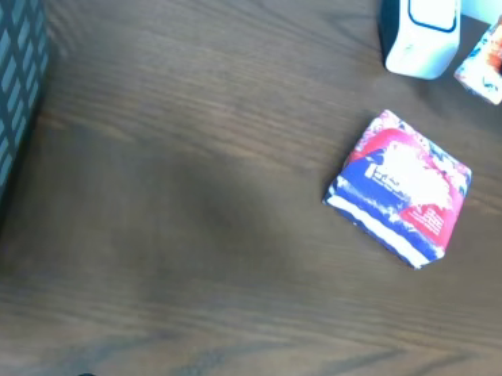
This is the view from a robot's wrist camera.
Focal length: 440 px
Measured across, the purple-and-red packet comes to 0.136 meters.
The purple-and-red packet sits 0.464 meters from the camera.
